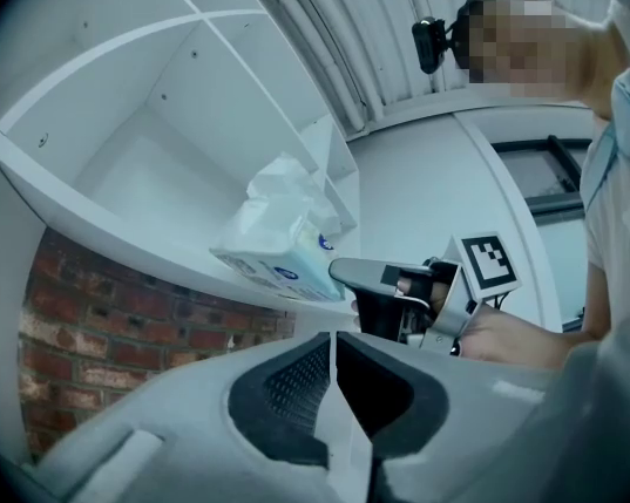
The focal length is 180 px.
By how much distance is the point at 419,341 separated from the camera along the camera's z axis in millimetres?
127

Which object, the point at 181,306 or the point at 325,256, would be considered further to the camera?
the point at 181,306

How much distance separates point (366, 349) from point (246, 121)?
0.43m

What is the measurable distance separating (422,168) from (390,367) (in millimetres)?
1281

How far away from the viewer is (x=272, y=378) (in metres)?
0.06

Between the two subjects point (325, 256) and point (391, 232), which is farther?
point (391, 232)

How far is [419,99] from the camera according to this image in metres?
1.04

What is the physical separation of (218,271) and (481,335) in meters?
0.27

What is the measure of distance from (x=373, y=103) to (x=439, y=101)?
2.085 ft

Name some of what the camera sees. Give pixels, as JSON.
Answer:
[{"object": "red brick wall", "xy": [105, 334]}]

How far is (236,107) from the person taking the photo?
28.3 cm

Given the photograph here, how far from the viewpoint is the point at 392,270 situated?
15.3 cm

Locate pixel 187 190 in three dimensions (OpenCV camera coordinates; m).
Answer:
(-0.304, -0.140, 0.365)

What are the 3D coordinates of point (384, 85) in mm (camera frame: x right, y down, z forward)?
(527, -1378, 1045)

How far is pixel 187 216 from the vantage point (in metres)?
0.37

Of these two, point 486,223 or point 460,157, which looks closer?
point 486,223

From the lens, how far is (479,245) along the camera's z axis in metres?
0.12

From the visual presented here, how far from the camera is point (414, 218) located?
0.89 meters
